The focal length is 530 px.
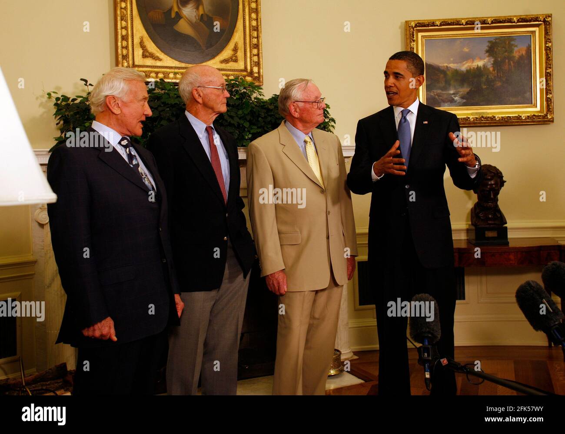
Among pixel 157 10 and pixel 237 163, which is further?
pixel 157 10

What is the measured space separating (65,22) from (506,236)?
12.8ft

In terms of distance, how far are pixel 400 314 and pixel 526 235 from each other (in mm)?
2609

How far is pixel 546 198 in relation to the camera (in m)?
4.77

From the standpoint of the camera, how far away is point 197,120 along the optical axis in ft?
9.13

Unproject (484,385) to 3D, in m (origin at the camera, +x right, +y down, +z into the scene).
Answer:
(1.38, 1.15, 3.66)

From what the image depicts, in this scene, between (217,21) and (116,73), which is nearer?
(116,73)

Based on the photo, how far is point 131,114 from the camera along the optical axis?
2.27m

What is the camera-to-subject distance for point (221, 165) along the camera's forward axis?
280 centimetres

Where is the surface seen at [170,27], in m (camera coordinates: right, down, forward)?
(-0.92, -1.55, 4.36)

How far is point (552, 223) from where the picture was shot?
475 cm

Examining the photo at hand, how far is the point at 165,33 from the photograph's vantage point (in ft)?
14.3

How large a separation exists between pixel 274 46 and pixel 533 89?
2.30 m

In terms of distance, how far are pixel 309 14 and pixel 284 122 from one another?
6.76ft

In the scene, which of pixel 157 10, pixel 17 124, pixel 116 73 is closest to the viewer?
pixel 17 124

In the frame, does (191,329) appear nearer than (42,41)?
Yes

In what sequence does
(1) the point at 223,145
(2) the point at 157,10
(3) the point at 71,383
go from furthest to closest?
(2) the point at 157,10 > (3) the point at 71,383 > (1) the point at 223,145

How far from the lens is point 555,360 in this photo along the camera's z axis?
14.0 feet

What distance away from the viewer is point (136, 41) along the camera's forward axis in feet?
14.0

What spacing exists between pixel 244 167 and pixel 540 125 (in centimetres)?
269

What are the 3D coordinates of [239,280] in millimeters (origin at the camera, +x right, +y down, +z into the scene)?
(-222, 328, 2777)

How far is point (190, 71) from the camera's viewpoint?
9.20 ft
